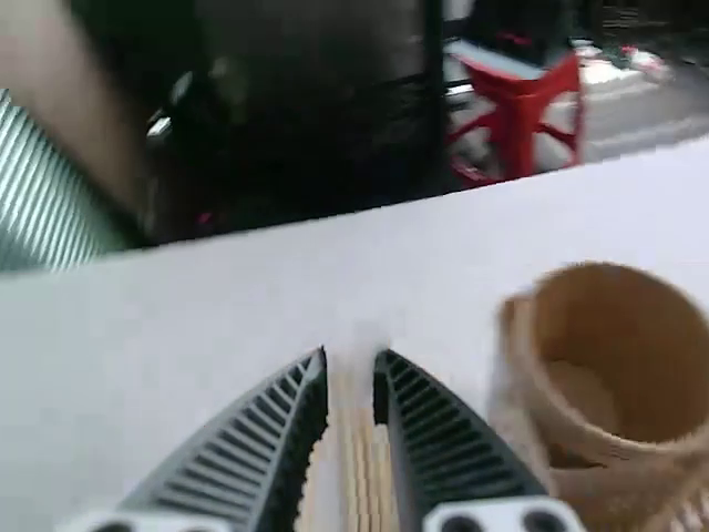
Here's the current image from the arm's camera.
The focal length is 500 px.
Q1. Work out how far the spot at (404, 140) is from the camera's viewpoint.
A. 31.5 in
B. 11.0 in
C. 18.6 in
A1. A. 31.5 in

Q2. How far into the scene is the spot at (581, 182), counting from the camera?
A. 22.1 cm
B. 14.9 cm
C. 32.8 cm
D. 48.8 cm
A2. D. 48.8 cm

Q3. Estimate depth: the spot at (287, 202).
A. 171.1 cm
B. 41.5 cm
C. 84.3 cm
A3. C. 84.3 cm

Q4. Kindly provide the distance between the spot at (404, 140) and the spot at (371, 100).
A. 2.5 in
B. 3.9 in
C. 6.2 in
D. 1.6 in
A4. B. 3.9 in

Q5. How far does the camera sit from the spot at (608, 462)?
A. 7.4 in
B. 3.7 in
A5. A. 7.4 in

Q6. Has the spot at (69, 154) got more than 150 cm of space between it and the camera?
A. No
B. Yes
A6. A. No

